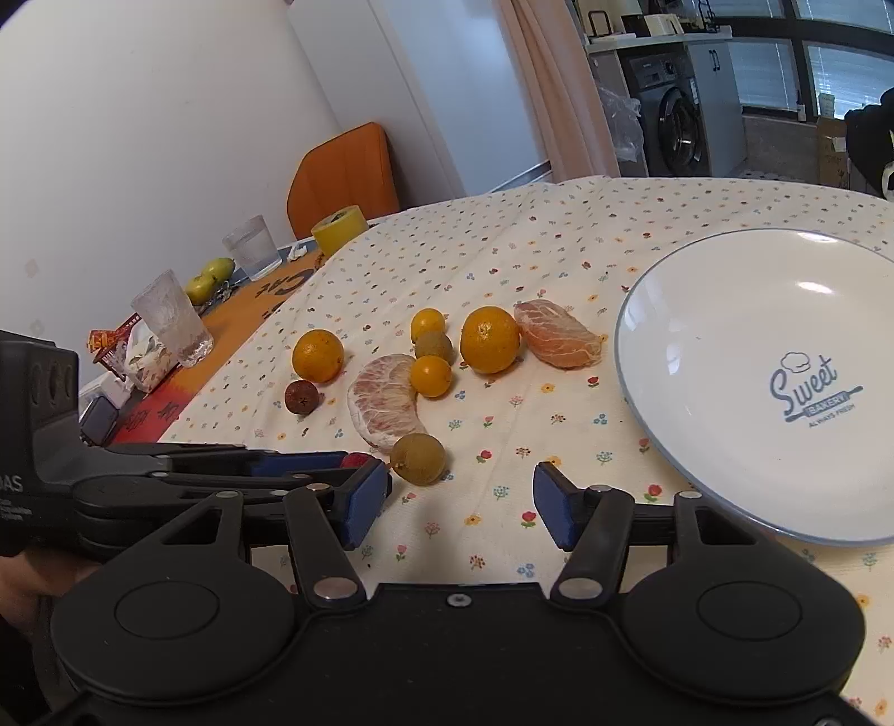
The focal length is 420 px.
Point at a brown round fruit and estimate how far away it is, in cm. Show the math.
Location: (417, 454)
Endpoints: (395, 443), (441, 472)
Size in pixels = sqrt((441 - 395)^2 + (472 - 443)^2) = 54 px
True size: about 2.7 cm
Distance = focal length * true size / size in pixels = 420 * 2.7 / 54 = 21.0 cm
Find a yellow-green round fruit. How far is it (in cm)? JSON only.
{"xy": [433, 341], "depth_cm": 27.1}
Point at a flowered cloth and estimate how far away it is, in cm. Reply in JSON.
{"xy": [575, 243], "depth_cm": 34.1}
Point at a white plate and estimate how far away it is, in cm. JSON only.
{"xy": [755, 341], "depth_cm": 18.6}
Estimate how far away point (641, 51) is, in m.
1.14
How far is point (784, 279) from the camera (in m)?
0.19
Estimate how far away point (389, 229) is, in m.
0.55
